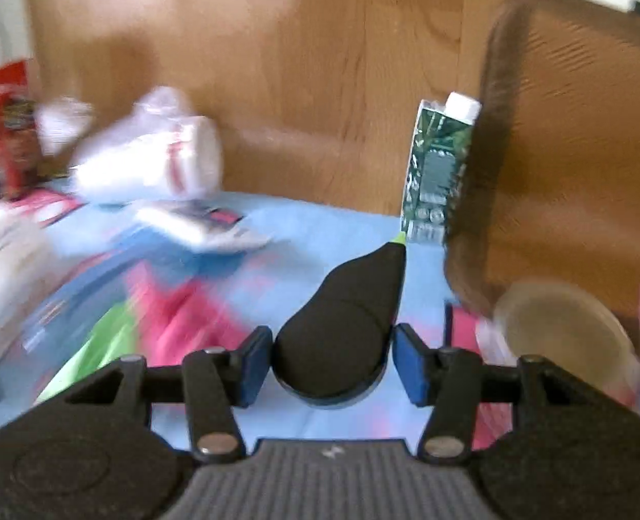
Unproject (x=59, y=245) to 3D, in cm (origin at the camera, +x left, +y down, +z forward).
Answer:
(25.1, -1.0, 30.4)

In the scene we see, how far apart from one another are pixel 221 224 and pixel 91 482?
0.899ft

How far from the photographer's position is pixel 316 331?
0.413 ft

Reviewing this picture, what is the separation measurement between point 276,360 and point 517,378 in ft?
0.244

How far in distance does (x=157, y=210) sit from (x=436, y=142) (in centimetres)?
24.7

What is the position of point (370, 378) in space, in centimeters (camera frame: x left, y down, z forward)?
(-1.6, 3.7, 11.4)

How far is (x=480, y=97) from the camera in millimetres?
307

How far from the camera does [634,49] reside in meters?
0.214

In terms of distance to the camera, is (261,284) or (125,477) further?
(261,284)

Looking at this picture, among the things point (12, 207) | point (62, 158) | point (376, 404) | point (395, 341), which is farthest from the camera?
point (62, 158)

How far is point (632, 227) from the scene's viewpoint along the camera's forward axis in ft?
0.993

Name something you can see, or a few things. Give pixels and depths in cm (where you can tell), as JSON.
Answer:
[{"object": "cloth", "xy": [104, 339], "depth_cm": 19.7}, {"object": "sock", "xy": [176, 319]}, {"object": "brown woven basket", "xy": [596, 160], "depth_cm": 29.0}, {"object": "green carton", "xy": [435, 170], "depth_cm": 31.9}]

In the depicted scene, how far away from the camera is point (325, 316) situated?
0.130 metres

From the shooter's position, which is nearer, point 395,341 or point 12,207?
point 395,341

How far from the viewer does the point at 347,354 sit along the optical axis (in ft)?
0.389

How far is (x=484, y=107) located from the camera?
1.020ft

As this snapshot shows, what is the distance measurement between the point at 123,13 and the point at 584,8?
1.814 feet

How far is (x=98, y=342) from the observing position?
194 mm
